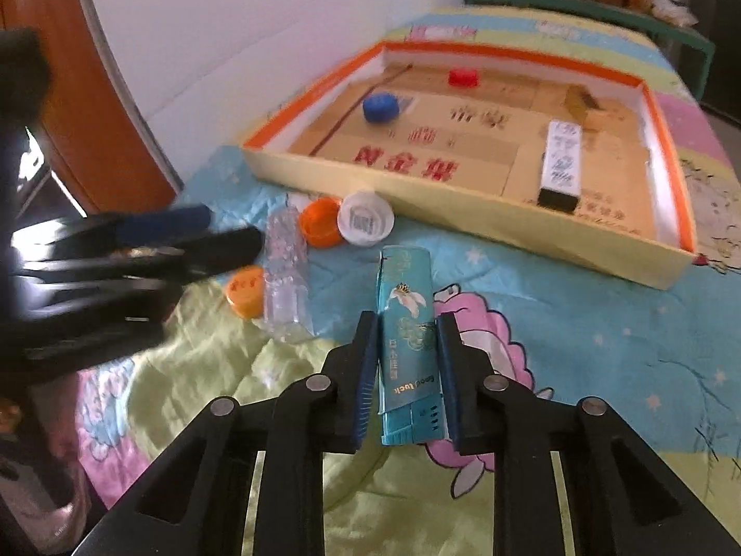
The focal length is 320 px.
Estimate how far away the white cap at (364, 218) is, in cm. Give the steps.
Physical size ≈ 3.1 cm
Edge pixels: (337, 218), (393, 218)
Size in pixels = 393 − 337 = 56 px
Depth = focal length × physical size ÷ size in pixels = 320 × 3.1 ÷ 56 = 17.7 cm
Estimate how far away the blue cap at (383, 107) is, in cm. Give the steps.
Physical size ≈ 2.9 cm
Edge pixels: (363, 110), (398, 105)
Size in pixels = √((398 − 363)² + (110 − 105)²) = 35 px
Depth = focal length × physical size ÷ size in pixels = 320 × 2.9 ÷ 35 = 26.5 cm
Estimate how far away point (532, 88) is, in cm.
27.5
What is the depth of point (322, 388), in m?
0.075
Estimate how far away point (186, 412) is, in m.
0.126
